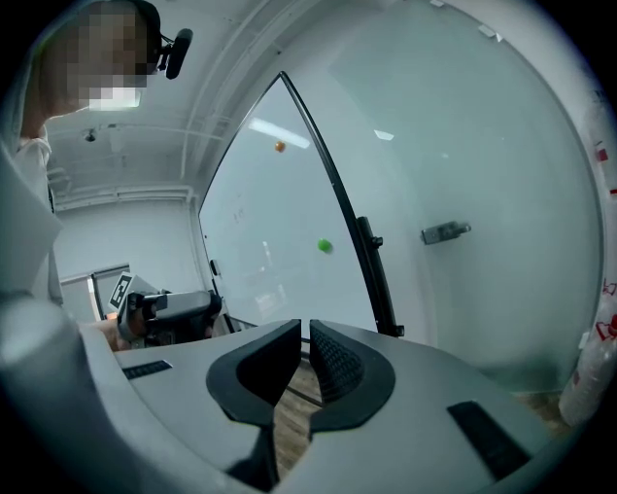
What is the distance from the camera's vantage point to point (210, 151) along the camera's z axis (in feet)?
6.890

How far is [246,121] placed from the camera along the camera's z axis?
46.4 cm

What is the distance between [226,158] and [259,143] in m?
0.299

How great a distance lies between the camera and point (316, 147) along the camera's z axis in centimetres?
30.7

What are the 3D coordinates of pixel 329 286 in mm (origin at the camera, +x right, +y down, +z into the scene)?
(53, 98, 357)

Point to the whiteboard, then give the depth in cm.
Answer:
(269,229), 46.7 cm

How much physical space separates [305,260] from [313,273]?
42 mm

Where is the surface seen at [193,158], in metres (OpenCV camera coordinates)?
(-2.128, -1.633, 2.054)

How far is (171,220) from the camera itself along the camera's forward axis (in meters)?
2.050

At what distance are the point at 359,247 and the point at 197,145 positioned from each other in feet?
10.060

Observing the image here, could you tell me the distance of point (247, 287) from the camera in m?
0.658

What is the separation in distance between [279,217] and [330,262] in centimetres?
20.5

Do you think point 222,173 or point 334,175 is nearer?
point 334,175

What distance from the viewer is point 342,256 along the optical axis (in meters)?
0.322

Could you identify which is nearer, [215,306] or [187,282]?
[215,306]

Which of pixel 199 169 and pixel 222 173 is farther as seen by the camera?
pixel 199 169

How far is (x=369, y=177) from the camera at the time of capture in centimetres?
72.0

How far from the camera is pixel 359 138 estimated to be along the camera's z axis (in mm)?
701
